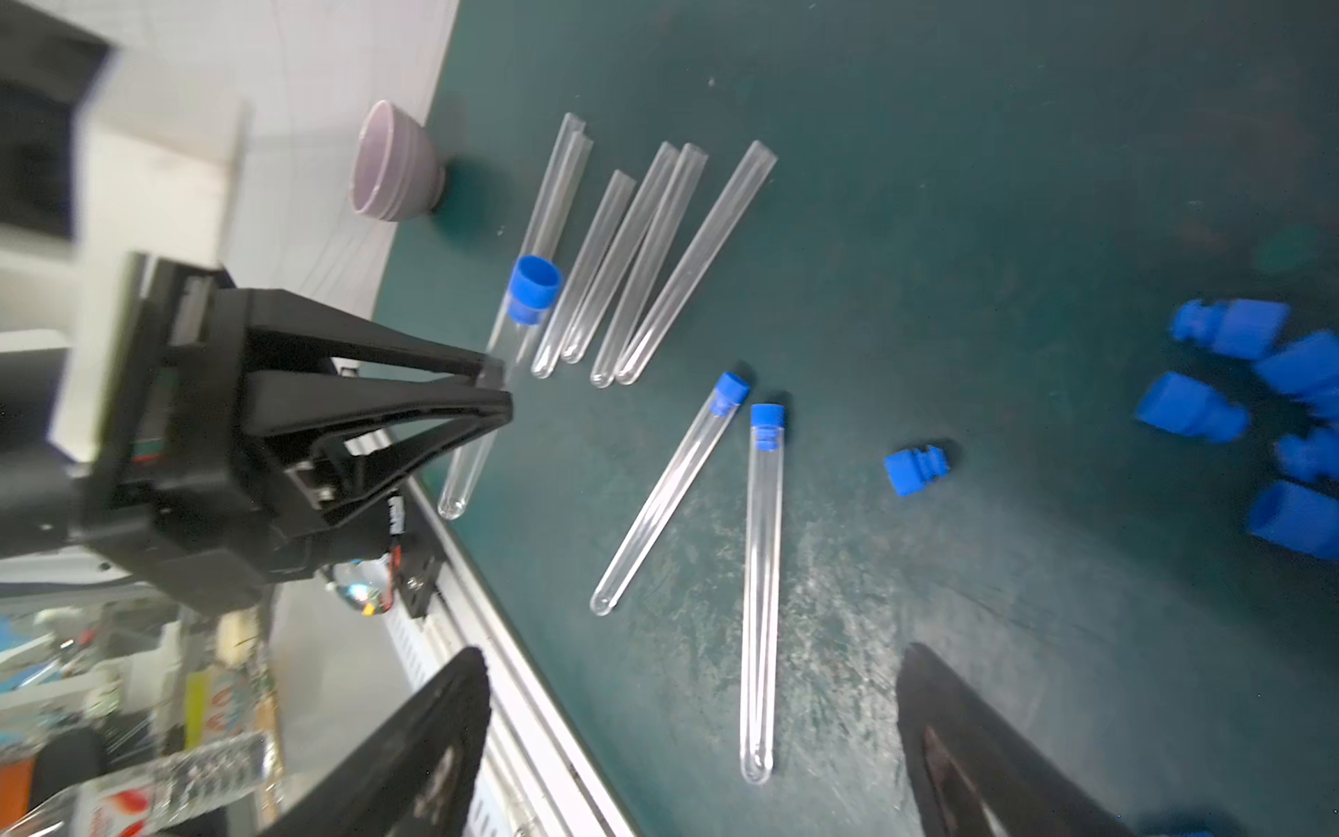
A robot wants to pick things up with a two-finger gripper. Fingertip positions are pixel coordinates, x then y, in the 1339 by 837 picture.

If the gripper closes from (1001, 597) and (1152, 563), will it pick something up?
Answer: No

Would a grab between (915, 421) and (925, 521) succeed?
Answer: Yes

